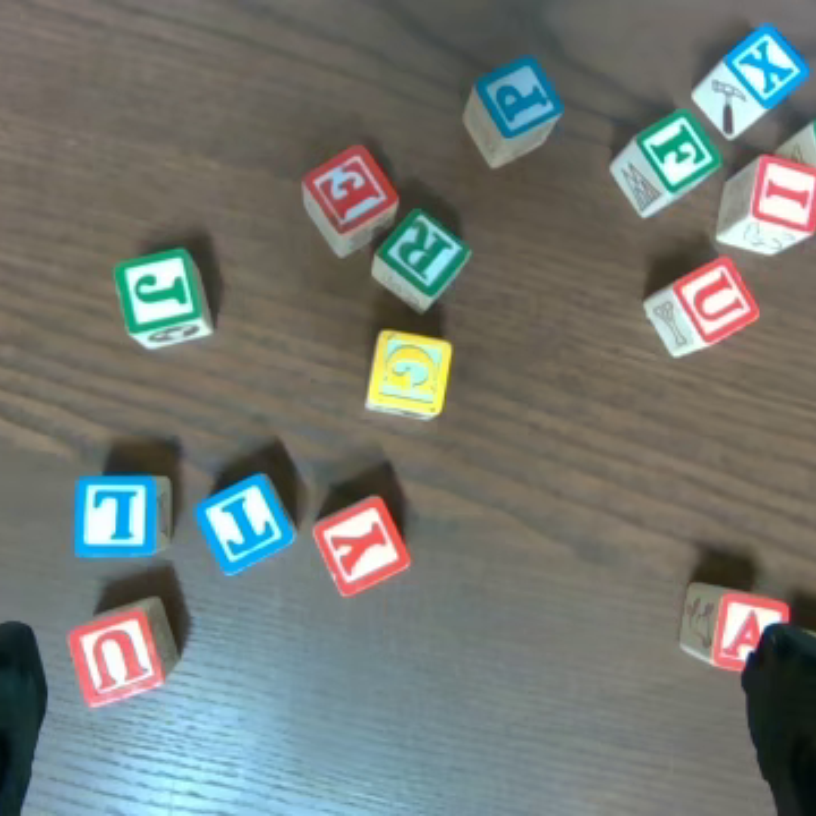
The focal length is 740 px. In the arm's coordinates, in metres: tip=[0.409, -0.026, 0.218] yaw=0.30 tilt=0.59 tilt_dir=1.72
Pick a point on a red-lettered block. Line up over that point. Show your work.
Red-lettered block: pixel (361, 542)
Where the gripper would land: (335, 556)
Error right in the image ≈ 0.010 m
Error up in the image ≈ 0.005 m
Image right, in the arm's axes = (cos(yaw), sin(yaw)) = (cos(0.30), sin(0.30)) = (0.955, 0.296)
Image up, in the arm's axes = (-sin(yaw), cos(yaw)) = (-0.296, 0.955)
Move = error right · image right + error up · image up = 0.010 · (0.955, 0.296) + 0.005 · (-0.296, 0.955) = (0.008, 0.008) m
Goal = tip + move = (0.409, -0.026) + (0.008, 0.008) = (0.417, -0.018) m
Length of the move = √(0.008² + 0.008²) = 0.011 m
Lined up already (within 0.02 m)? 0.011 < 0.02, so yes
